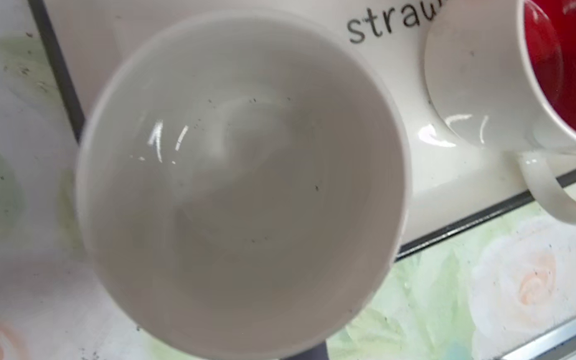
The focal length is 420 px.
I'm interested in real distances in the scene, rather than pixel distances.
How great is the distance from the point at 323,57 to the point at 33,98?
135 millimetres

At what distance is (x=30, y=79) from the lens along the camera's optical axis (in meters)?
0.193

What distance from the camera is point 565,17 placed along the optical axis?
18.5 cm

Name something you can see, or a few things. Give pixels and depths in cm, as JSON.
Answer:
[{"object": "lavender cup", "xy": [240, 184], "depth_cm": 19.9}]

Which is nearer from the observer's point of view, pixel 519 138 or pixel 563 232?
pixel 519 138

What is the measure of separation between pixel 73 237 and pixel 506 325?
0.720 ft

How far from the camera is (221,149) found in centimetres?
19.8

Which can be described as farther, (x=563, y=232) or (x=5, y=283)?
(x=563, y=232)

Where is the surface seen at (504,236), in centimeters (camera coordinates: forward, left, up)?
(21.8, -12.0, -2.9)

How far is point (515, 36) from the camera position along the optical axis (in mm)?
122

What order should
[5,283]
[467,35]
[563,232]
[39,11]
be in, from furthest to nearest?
[563,232] → [5,283] → [39,11] → [467,35]

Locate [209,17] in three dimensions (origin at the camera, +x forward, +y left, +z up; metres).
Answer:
(0.110, 0.019, 0.039)

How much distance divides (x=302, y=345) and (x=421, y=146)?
0.406ft

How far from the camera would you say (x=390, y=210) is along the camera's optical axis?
124 millimetres

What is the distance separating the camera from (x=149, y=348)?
0.207 metres

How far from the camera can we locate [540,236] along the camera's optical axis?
0.723ft

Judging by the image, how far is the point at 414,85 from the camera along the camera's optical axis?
20.4 centimetres
